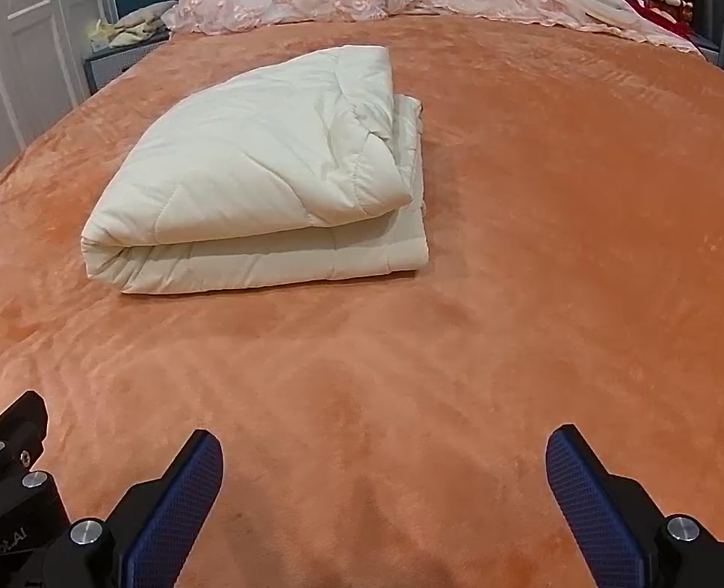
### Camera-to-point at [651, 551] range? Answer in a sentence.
In camera coordinates, the point at [651, 551] has a depth of 2.4 inches.

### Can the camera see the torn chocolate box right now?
No.

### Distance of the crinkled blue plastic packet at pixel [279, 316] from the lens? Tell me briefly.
I don't see a crinkled blue plastic packet.

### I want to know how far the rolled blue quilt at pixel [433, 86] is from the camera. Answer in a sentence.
I don't see the rolled blue quilt anywhere in the frame.

